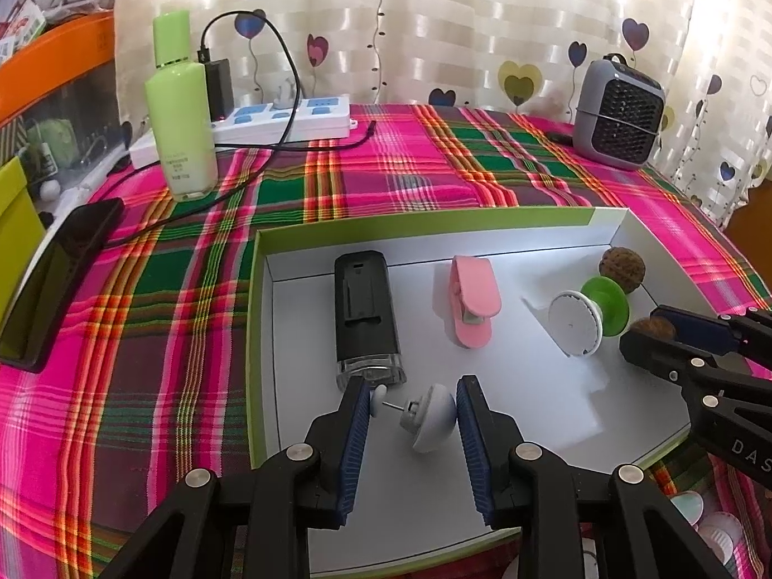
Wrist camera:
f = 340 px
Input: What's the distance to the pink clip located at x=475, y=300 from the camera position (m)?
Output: 0.148
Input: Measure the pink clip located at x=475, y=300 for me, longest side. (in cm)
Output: 4.5
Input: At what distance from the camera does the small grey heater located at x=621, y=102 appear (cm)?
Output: 29.3
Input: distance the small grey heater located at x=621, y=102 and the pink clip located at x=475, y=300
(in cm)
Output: 34.3
